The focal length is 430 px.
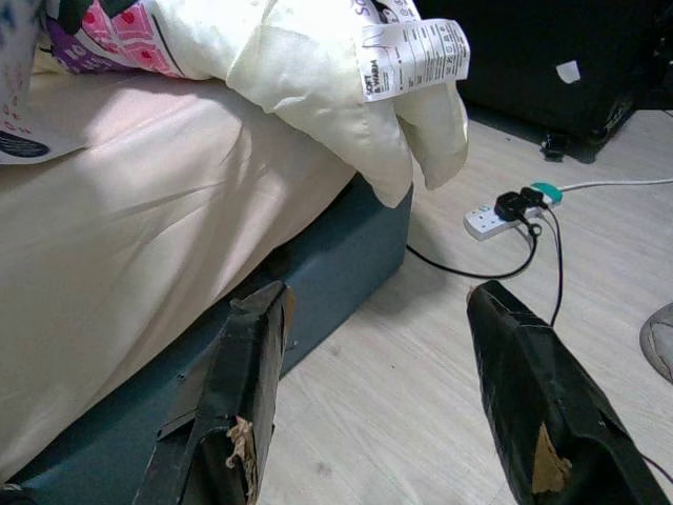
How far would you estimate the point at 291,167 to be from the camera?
417 millimetres

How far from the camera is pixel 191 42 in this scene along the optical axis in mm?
301

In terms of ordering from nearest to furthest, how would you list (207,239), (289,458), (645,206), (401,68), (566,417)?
(566,417), (401,68), (207,239), (289,458), (645,206)

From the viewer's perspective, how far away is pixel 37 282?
0.304m

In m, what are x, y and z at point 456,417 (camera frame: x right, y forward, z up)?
(0.171, 0.608, -0.240)

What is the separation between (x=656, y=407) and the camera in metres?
0.589

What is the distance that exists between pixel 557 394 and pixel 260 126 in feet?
1.137

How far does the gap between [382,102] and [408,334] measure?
0.460m

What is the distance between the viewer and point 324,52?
11.78 inches

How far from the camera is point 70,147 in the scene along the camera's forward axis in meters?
0.306

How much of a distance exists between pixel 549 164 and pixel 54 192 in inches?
36.62

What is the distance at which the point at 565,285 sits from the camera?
732 millimetres

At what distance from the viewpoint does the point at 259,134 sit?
0.375 m

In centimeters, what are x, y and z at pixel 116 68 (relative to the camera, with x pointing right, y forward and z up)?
(-18.9, 36.4, 15.4)

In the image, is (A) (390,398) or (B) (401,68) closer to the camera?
(B) (401,68)

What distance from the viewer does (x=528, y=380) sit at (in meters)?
0.073

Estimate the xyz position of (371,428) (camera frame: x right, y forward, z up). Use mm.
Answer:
(50, 609, -257)

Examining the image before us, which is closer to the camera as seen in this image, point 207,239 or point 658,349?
point 207,239

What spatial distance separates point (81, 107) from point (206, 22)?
0.452ft

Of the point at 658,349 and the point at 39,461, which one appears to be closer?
the point at 39,461

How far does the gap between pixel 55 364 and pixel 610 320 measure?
74.4 centimetres

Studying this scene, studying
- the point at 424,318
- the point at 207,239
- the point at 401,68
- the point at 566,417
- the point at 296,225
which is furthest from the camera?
the point at 424,318

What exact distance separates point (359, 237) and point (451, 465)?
0.328 meters
